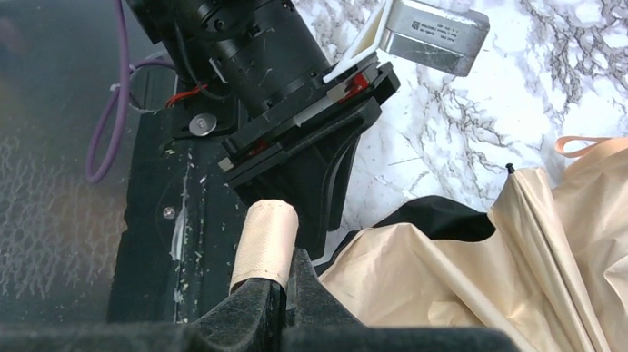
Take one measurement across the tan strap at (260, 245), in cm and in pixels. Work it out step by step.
Physical size: about 1.7 cm
Edge pixels: (239, 241), (292, 251)
Apparent size = sqrt((292 - 239)^2 + (251 - 241)^2) = 54 px
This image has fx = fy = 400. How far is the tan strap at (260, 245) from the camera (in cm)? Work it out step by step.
Depth = focal length * physical size / apparent size = 400 * 1.7 / 54 = 12.6 cm
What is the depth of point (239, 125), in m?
0.408
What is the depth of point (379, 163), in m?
0.355
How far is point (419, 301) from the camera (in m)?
0.208
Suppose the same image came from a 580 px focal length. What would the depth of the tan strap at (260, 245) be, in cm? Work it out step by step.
Depth = focal length * physical size / apparent size = 580 * 1.7 / 54 = 18.3 cm
